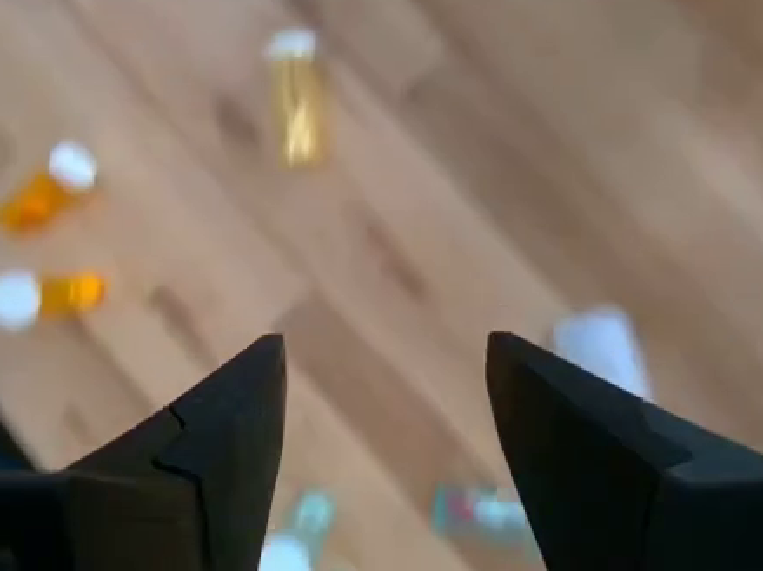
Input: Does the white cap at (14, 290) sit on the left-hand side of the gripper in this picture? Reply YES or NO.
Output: YES
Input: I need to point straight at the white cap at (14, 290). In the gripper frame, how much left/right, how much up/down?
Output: 0.179m to the left; 0.061m down
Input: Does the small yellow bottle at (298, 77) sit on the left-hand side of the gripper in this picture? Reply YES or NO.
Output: YES
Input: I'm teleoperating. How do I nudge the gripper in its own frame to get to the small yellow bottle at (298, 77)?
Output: 0.034m to the left; 0.041m up; 0.217m forward
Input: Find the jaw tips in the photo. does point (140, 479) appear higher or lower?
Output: Lower
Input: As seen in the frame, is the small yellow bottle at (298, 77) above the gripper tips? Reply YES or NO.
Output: YES
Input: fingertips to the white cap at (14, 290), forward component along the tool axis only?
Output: Approx. 0.167m
